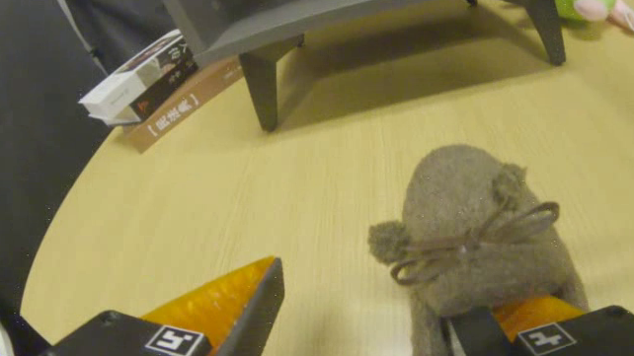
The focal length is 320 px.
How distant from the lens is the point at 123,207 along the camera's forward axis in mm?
370

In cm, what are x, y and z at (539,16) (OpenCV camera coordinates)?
(21.7, -18.0, 22.4)

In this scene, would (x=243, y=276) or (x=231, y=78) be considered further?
(x=231, y=78)

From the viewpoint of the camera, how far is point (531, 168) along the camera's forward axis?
0.643 ft

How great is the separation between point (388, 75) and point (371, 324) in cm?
31.6

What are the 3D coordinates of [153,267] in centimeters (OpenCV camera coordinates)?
(-15.4, 9.9, 26.7)

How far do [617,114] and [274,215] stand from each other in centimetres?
31.8

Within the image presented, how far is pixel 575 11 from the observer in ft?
0.814

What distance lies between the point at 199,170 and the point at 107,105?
195 millimetres

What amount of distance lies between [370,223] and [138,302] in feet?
0.727

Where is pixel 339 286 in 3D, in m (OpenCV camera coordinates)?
(0.012, 0.079, 0.193)

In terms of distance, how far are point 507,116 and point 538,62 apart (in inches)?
4.85

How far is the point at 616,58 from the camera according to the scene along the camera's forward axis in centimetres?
22.9

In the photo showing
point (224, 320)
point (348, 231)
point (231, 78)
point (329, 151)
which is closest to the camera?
point (224, 320)

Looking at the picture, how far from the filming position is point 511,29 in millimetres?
353

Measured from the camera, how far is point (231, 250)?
0.250 m

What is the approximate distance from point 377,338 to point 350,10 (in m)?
0.264

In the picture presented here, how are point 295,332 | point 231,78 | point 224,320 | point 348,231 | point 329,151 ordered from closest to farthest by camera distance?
point 224,320 < point 295,332 < point 348,231 < point 329,151 < point 231,78

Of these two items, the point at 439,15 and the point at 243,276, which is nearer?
the point at 243,276

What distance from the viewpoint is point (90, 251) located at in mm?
327

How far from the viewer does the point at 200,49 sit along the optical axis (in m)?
0.252

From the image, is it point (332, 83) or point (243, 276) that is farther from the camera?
point (332, 83)

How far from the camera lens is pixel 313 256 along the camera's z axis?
21.8 cm
